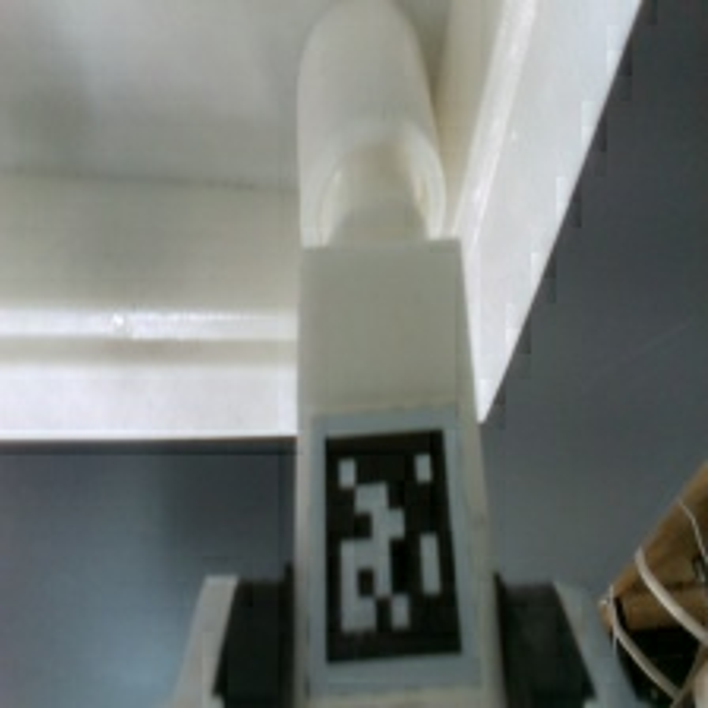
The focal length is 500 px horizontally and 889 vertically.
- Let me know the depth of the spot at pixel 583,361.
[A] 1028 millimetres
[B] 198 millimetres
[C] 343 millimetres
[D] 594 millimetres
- [B]
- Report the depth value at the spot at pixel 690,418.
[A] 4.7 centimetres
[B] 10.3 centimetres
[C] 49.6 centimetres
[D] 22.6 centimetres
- [D]
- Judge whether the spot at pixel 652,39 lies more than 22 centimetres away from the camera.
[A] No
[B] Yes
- [A]
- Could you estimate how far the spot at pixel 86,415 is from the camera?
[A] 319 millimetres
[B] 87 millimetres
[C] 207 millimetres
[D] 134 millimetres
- [D]
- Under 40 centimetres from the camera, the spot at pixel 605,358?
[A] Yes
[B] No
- [A]
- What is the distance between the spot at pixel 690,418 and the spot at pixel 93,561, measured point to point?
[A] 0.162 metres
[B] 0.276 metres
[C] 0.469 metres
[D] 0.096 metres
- [B]
